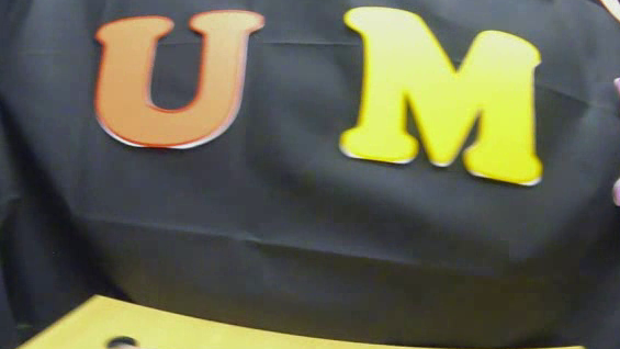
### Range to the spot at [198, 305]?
~0.513 meters

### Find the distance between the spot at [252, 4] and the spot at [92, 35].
~0.285 meters

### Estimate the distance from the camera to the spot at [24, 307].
~0.460 meters

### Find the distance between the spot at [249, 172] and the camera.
~0.503 meters

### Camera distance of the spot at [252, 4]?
~0.495 meters

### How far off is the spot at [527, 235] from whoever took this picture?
~0.501 meters

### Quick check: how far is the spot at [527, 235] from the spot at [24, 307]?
~0.947 meters

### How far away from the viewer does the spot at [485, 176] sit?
~0.501 meters

